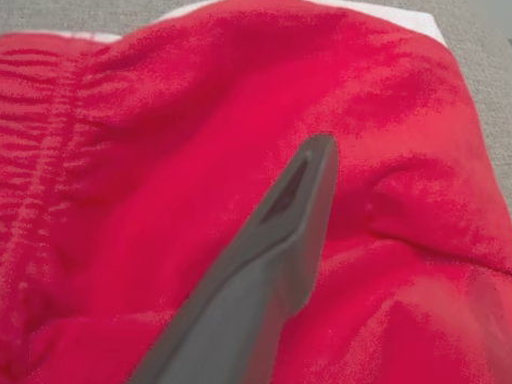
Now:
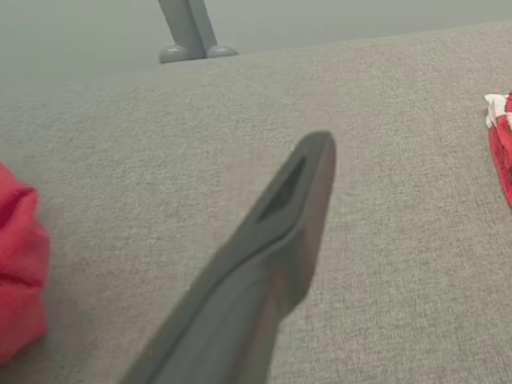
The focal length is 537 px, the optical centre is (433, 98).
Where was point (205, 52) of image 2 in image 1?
out of view
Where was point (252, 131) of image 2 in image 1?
out of view
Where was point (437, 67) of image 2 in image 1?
out of view
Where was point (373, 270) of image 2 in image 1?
out of view
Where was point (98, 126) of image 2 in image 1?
out of view
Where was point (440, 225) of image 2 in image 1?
out of view
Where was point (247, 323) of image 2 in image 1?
on the gripper
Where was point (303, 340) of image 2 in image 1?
out of view
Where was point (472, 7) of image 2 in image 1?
out of view
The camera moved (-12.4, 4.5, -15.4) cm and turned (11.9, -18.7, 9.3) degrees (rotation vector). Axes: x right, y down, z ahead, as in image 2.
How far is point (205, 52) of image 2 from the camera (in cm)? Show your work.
Same point in image 1: out of view, so can't triangulate
Depth by eye ≈ 72.2 cm
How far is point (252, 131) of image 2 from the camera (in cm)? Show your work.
Same point in image 1: out of view, so can't triangulate
Depth by eye ≈ 31.3 cm
